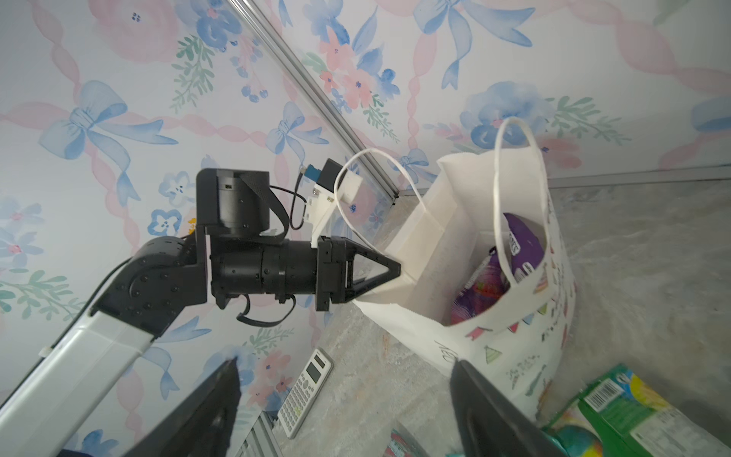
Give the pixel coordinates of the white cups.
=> I can't spot any white cups.
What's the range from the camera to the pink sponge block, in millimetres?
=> I can't see the pink sponge block here.
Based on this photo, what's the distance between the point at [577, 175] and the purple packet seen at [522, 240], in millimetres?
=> About 298 millimeters.
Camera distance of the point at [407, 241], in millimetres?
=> About 315 millimeters.
